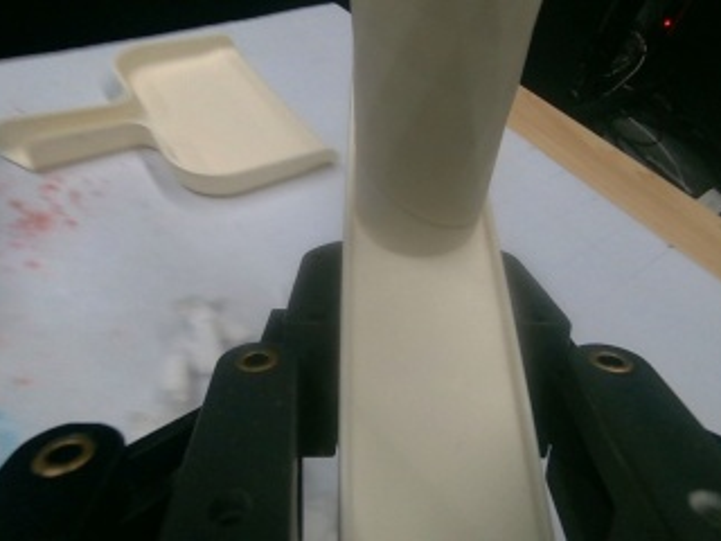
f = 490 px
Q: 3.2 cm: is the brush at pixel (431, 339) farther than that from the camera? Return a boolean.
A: true
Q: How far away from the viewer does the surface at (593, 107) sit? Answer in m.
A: 1.672 m
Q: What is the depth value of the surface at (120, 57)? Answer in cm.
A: 36.2 cm
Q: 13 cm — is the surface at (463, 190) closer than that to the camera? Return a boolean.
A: true
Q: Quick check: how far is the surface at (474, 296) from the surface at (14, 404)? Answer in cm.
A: 21.2 cm
